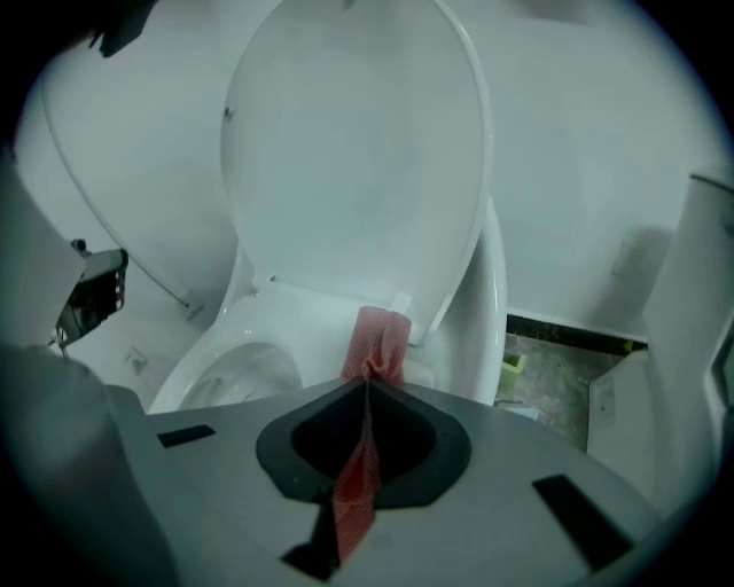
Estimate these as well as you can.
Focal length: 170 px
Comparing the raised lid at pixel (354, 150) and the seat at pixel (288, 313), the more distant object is the seat.
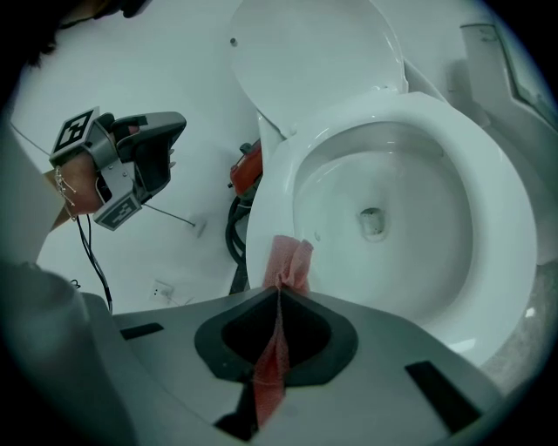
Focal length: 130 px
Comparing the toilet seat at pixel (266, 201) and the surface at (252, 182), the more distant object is the surface at (252, 182).
